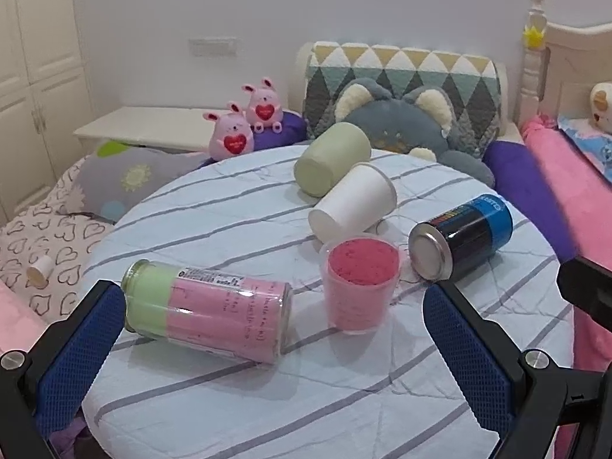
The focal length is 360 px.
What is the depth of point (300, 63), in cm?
122.2
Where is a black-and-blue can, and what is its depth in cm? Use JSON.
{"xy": [461, 236], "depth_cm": 30.4}
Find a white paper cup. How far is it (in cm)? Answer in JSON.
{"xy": [353, 201], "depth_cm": 38.1}
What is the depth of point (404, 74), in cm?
108.4
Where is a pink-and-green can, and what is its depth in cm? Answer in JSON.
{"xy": [206, 308], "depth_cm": 25.2}
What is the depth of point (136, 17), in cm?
159.0
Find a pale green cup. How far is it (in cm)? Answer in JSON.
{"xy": [331, 158], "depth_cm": 46.8}
